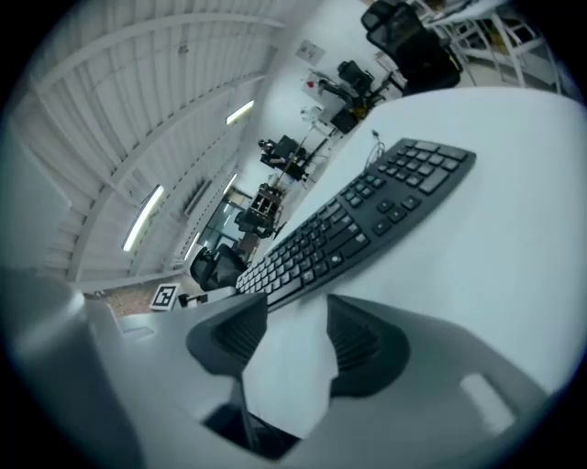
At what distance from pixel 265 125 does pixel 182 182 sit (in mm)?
3280

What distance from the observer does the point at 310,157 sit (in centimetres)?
470.2

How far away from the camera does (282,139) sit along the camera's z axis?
9.245 feet

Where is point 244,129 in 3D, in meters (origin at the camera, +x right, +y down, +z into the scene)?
(-1.939, -3.862, 4.466)

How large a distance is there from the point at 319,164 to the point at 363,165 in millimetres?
3619

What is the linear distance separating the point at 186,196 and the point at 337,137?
460.4cm

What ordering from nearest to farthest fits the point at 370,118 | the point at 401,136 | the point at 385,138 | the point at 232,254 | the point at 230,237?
the point at 401,136
the point at 385,138
the point at 370,118
the point at 232,254
the point at 230,237

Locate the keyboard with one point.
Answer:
(359,233)

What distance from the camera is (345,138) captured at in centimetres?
270.5

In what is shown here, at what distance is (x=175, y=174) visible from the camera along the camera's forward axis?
2.47 metres

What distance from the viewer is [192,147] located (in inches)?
98.85

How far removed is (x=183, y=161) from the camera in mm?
2513

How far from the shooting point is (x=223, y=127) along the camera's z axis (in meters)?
3.22

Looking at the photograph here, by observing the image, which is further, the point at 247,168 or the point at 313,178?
the point at 247,168

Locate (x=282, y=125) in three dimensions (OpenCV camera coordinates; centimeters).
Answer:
(-39.9, -344.8, 390.0)

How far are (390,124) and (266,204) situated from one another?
458.7cm

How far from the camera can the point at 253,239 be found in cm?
534.5

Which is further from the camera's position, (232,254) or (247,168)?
(247,168)
